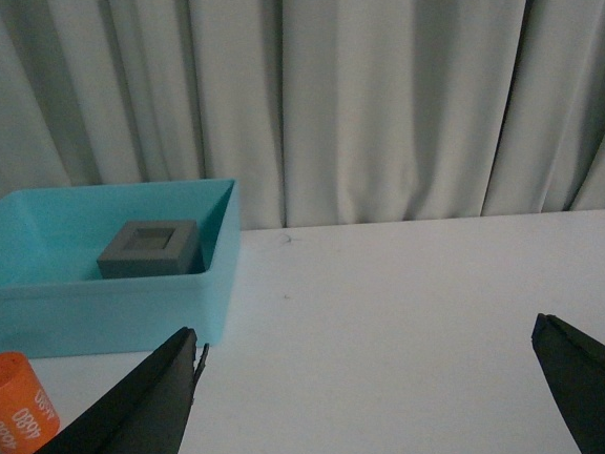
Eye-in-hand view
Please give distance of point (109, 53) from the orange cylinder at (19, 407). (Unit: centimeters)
41.7 centimeters

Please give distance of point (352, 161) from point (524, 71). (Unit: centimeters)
26.0 centimeters

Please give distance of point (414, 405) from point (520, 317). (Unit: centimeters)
19.0 centimeters

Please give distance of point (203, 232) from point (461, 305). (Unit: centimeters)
38.1 centimeters

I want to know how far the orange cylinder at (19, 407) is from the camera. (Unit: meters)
0.335 meters

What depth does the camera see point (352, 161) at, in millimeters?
635 millimeters

